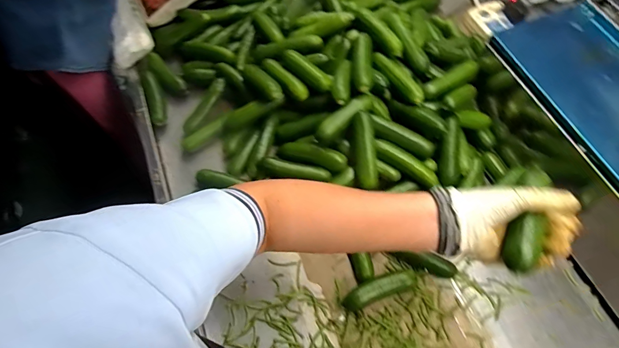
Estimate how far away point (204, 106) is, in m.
0.64
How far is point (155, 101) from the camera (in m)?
0.64
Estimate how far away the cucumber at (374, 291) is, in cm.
52.3
